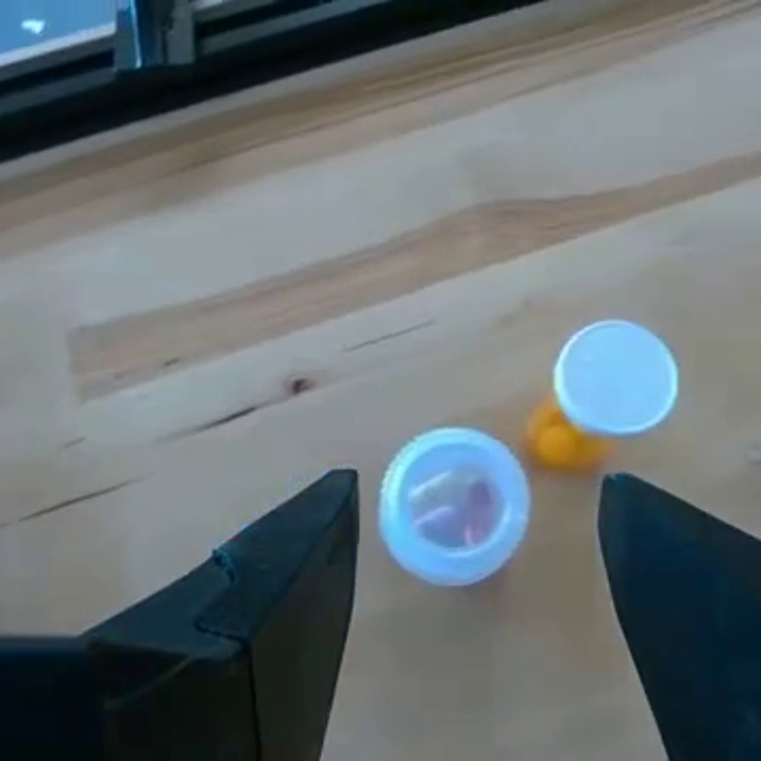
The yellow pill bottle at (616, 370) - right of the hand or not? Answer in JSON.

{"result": true}

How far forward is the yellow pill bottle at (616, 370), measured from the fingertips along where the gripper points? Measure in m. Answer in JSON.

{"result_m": 0.044}

